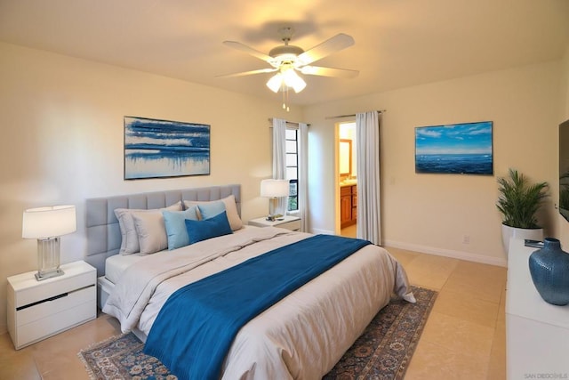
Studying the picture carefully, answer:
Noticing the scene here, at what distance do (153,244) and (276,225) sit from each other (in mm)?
1986

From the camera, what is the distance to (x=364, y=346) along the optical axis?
2252mm

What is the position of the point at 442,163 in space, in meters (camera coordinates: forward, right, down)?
(4.24, 2.34, -0.40)

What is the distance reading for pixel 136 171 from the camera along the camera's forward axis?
11.0ft

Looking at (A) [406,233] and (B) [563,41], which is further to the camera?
(A) [406,233]

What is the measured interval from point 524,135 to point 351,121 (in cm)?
244

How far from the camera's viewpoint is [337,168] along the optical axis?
17.9 feet

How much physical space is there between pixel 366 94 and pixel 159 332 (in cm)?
452

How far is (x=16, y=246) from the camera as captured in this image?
2598 mm

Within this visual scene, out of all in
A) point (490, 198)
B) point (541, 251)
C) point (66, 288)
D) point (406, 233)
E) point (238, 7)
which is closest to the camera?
point (541, 251)

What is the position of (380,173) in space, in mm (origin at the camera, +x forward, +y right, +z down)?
(4848, 1621, -287)

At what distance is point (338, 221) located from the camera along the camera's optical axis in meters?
5.59

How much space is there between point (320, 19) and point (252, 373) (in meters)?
2.45

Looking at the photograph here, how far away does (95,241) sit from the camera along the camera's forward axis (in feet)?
9.73

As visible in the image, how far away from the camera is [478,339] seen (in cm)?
232

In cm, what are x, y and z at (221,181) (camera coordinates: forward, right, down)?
(432, -95, -12)

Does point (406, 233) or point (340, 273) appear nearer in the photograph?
point (340, 273)

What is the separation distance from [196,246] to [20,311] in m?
1.41

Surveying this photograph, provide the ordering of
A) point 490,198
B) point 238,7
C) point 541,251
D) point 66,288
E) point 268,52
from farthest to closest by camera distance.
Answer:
point 490,198 → point 268,52 → point 66,288 → point 238,7 → point 541,251

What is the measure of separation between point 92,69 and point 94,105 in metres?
0.37

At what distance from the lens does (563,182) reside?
2.24m

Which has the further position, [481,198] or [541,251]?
[481,198]

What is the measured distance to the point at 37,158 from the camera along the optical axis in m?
2.69
